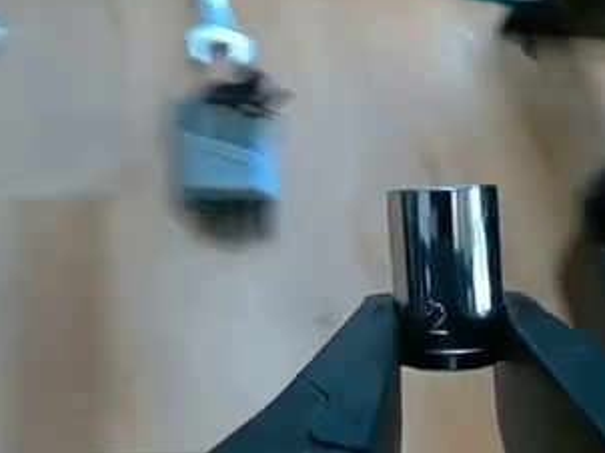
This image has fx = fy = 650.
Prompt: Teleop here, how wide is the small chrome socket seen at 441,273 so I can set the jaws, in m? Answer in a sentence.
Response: The small chrome socket seen at 441,273 has a width of 0.016 metres.

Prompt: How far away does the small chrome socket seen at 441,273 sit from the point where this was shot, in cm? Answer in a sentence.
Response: From where the picture was taken, the small chrome socket seen at 441,273 is about 9.7 centimetres away.

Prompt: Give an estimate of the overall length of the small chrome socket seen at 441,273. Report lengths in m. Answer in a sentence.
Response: The estimated length of the small chrome socket seen at 441,273 is 0.027 metres.

